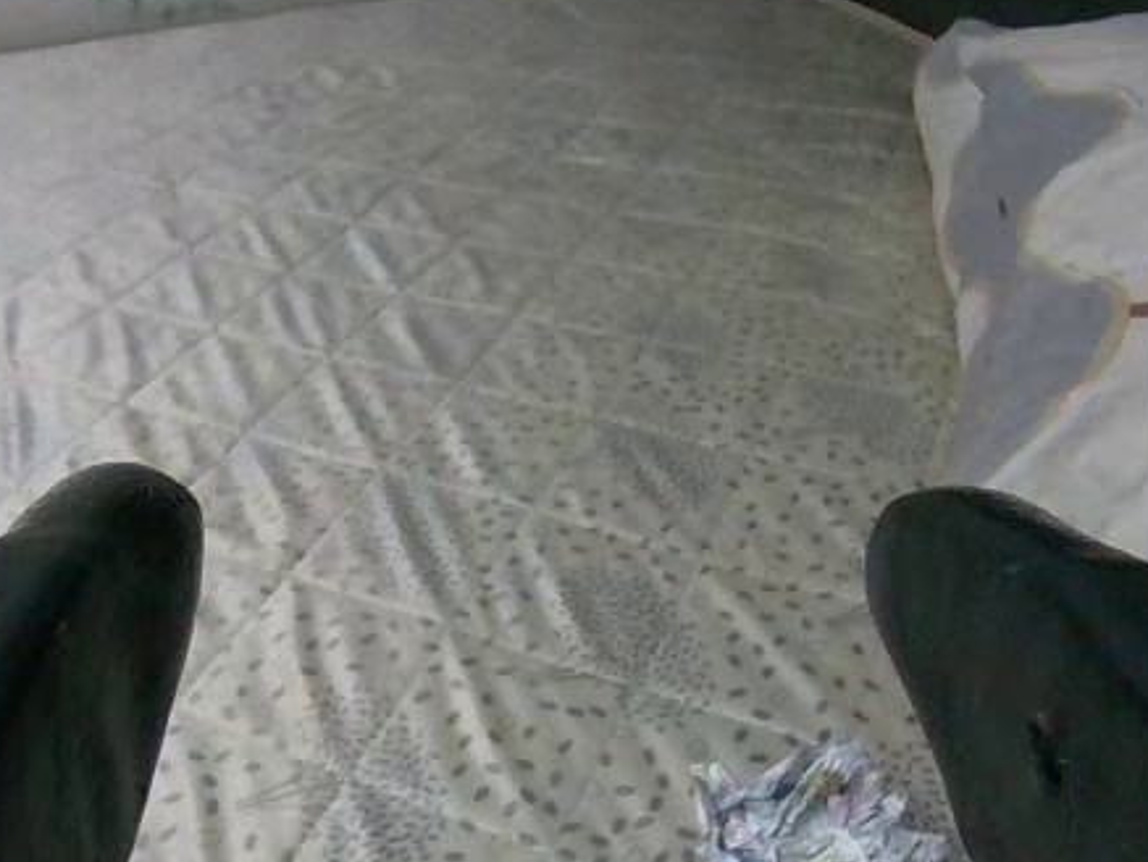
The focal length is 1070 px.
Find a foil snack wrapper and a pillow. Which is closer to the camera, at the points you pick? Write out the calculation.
Foil snack wrapper: at (813, 844), depth ≈ 41.0 cm
Pillow: at (1120, 161), depth ≈ 59.2 cm
Compare the depths: 41.0 < 59.2
Closer to the camera: foil snack wrapper
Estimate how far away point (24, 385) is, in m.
0.713
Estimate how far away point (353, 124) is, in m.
1.024
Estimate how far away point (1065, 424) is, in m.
0.484
